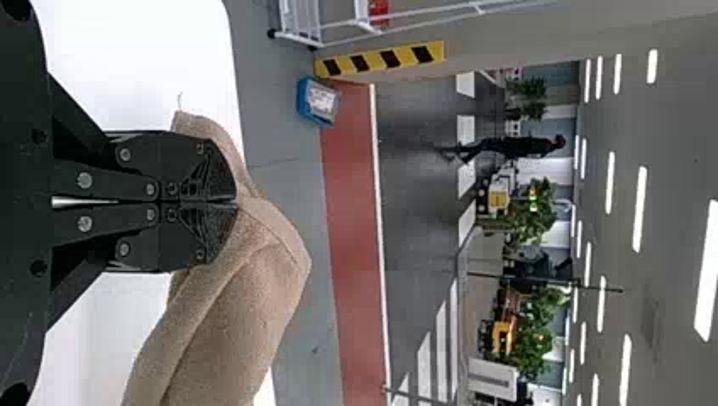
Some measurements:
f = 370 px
From this vantage point, how far off is the surface at (x=449, y=364)?
A) 619 centimeters B) 1274 centimeters
=> A
depth check: the surface at (x=569, y=83) beyond the surface at (x=507, y=22)?
A) Yes B) No
=> A
Hey, which is nearer the camera, the surface at (x=341, y=193) or the surface at (x=336, y=32)?
A) the surface at (x=336, y=32) B) the surface at (x=341, y=193)
=> A
From the camera, how far is the surface at (x=402, y=212)?
A) 811 centimeters B) 388 centimeters C) 1694 centimeters
=> B
Q: distance between the surface at (x=569, y=83) and the surface at (x=341, y=193)?
A) 1275 centimeters B) 150 centimeters C) 306 centimeters D) 624 centimeters
=> A
How far apart, point to point, are the surface at (x=149, y=323) and the surface at (x=507, y=22)?
A) 191 centimeters B) 413 centimeters
=> A
How far does the surface at (x=149, y=323) lie from the point of view of this shot?
A) 23 centimeters B) 48 centimeters
=> B
